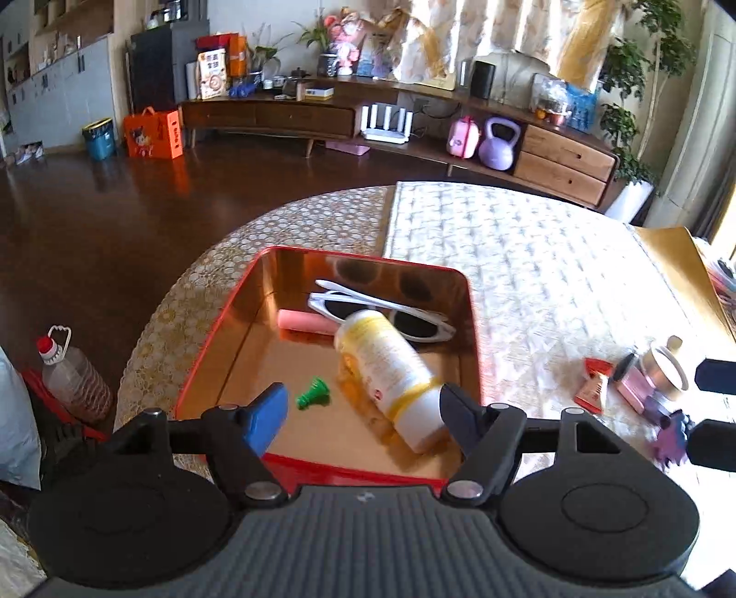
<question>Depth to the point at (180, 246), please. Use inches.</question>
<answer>47.4</answer>
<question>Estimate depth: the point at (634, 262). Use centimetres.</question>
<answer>47.0</answer>
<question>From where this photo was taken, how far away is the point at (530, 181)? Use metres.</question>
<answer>1.499</answer>
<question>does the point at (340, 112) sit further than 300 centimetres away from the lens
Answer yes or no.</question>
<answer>no</answer>
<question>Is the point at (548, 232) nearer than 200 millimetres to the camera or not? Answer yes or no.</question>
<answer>no</answer>
